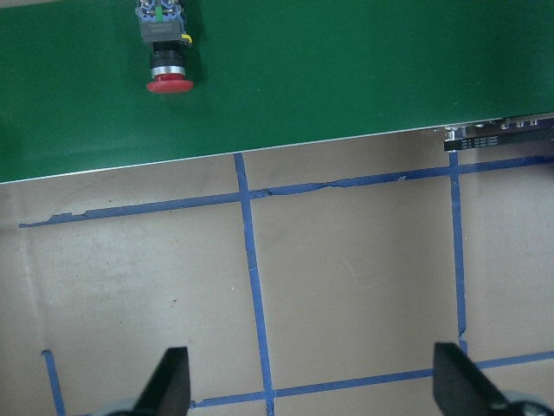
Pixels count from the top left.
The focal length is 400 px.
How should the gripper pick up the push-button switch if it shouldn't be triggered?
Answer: Grip it by the sides of its body and avoid pressing on the cap.
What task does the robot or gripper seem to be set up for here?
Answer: Possibly handling or pressing a push button
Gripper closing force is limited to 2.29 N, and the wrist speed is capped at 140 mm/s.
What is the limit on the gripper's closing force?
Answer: The gripper's closing force is limited to 2.29 N.
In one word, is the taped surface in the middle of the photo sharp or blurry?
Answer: Sharp
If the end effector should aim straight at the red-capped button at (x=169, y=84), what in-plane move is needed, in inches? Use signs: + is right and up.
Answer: (-4.2, 5.6)
